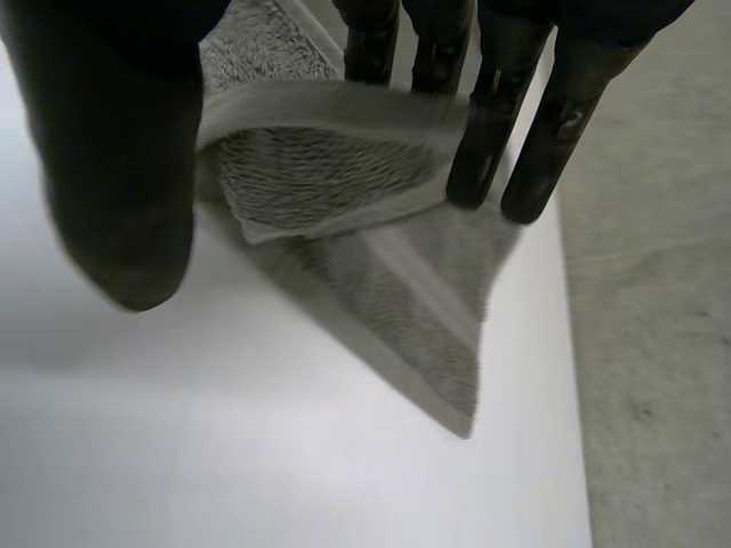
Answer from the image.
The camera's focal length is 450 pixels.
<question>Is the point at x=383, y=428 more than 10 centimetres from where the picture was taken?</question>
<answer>Yes</answer>
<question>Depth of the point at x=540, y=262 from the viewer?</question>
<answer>Approximately 57.5 centimetres</answer>
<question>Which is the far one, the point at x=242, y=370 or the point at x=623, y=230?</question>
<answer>The point at x=623, y=230</answer>
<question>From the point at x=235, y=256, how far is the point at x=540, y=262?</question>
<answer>Approximately 46.0 centimetres</answer>
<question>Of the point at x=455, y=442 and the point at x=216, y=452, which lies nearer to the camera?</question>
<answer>The point at x=216, y=452</answer>
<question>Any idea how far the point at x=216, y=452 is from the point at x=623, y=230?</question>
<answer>Approximately 62.1 centimetres</answer>
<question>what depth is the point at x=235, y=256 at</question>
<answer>Approximately 21.7 centimetres</answer>
